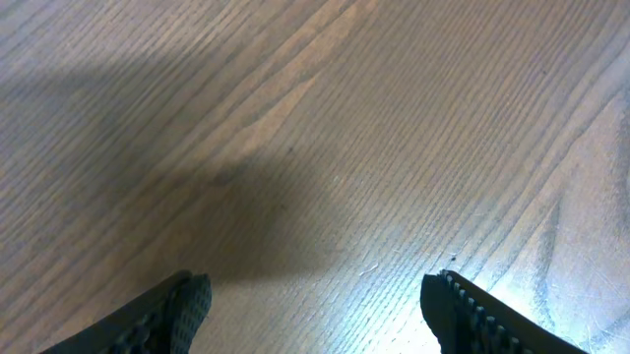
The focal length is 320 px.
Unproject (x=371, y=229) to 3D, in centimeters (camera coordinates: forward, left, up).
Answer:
(20.6, -3.5, -3.4)

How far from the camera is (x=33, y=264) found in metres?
0.204

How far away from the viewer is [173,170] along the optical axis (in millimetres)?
215

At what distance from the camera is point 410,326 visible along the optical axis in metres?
0.194

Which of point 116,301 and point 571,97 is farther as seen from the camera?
point 571,97

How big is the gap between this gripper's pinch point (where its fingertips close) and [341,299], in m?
0.112

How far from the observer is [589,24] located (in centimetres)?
23.5

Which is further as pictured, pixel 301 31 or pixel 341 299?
pixel 301 31

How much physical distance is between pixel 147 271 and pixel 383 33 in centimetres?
23.1

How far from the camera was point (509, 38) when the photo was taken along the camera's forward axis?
23.3 centimetres

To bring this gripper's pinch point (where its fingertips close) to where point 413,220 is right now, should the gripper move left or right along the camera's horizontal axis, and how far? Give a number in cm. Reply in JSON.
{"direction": "right", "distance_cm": 6.4}

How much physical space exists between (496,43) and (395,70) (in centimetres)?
7.9

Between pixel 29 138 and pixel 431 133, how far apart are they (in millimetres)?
280

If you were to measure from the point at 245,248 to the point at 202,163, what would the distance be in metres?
0.064

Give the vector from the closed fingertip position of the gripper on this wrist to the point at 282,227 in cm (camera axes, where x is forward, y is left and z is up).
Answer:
(11.2, 2.2, 0.1)

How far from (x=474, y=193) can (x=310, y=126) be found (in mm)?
118

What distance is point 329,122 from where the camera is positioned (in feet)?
0.726

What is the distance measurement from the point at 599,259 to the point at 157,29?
343 mm

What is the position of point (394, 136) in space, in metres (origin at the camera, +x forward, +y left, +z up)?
(0.219, -0.053, 0.028)

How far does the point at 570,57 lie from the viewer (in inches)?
9.03

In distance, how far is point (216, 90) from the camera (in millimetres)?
227

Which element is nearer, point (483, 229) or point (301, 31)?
point (483, 229)

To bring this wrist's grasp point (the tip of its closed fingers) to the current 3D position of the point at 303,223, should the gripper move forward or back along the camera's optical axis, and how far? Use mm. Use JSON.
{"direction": "forward", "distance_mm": 112}

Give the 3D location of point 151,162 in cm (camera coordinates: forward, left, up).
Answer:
(21.7, 11.3, 1.0)

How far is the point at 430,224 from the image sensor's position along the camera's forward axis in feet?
0.678
